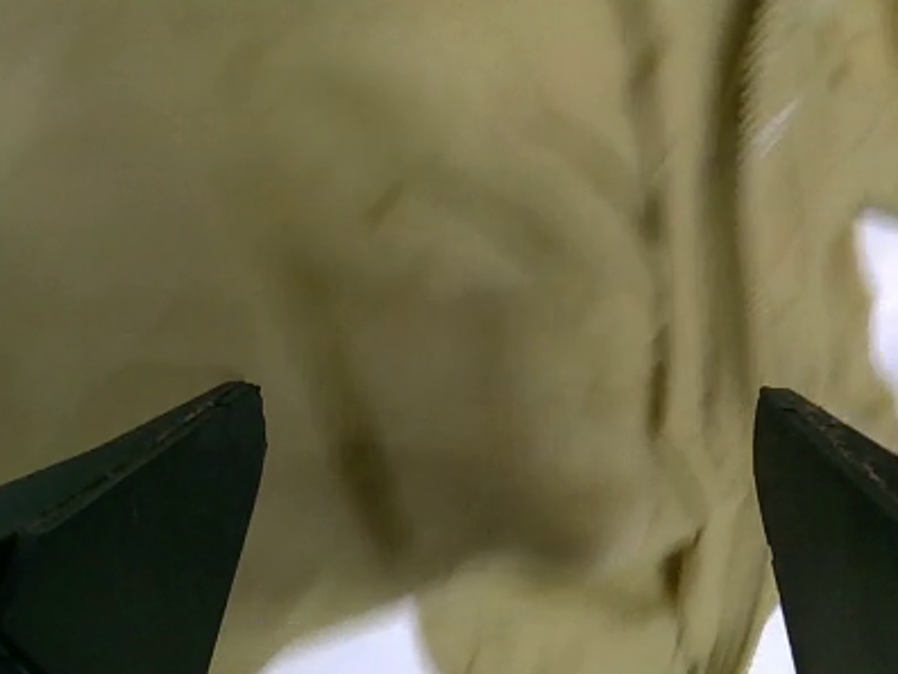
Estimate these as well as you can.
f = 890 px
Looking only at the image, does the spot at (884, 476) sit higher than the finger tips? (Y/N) N
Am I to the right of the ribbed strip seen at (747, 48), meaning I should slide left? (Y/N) N
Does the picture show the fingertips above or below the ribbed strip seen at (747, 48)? below
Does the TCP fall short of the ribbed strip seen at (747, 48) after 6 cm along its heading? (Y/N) Y
